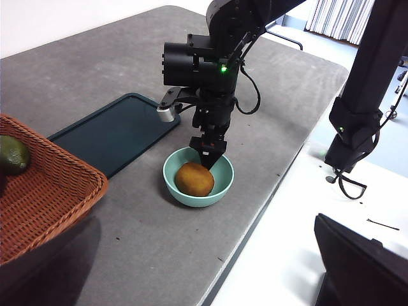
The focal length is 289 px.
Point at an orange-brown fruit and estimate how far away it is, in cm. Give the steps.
Pixel: (195, 179)
Opposite edges: (176, 173), (213, 186)
Apparent span = sqrt((213 - 176)^2 + (186 - 173)^2) = 39 px
True span: about 6.7 cm
Distance from the camera = focal length * true span / apparent span = 289 * 6.7 / 39 = 49.6 cm
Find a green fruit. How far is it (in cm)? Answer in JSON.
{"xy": [13, 155], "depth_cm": 46.5}
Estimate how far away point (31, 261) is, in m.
0.086
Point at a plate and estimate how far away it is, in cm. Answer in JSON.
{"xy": [115, 130], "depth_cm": 61.1}
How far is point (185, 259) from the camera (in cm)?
42.9
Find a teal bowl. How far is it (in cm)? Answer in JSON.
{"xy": [169, 188], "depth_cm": 47.2}
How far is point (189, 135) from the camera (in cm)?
63.4
